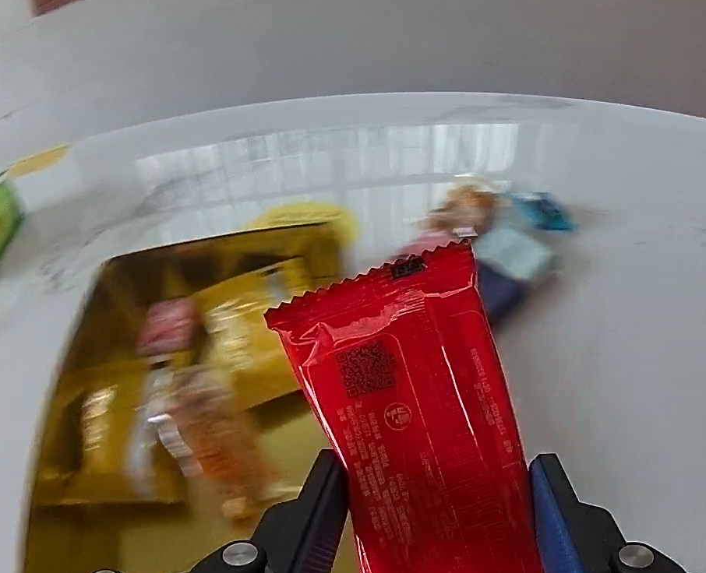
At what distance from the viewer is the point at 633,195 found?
0.409m

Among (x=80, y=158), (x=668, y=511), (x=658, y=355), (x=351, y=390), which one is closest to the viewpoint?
(x=351, y=390)

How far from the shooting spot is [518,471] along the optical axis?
0.334ft

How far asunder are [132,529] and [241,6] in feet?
3.653

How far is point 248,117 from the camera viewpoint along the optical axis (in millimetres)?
591

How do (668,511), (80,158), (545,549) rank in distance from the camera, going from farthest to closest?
(80,158) > (668,511) > (545,549)

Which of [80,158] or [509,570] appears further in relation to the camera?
[80,158]

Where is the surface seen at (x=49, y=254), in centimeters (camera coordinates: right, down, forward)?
(-31.5, -4.0, 42.2)

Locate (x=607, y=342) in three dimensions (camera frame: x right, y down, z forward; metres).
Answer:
(0.166, 0.034, 0.281)

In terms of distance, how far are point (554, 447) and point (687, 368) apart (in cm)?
11.9

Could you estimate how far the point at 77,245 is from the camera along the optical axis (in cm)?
42.6

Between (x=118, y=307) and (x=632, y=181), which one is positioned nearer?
(x=118, y=307)

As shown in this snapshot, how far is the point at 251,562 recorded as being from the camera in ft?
0.233

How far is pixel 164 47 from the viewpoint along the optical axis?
102.6 cm

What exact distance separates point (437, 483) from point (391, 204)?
0.333 meters

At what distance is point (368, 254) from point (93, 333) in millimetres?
207

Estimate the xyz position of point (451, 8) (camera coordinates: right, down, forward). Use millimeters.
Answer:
(206, -678, 1003)

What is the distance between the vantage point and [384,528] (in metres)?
0.100

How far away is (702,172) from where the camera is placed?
0.449 metres

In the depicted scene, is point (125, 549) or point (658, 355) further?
point (658, 355)

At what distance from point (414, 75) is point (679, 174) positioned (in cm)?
81.2

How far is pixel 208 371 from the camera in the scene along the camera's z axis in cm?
25.6

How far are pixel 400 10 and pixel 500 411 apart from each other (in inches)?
44.75
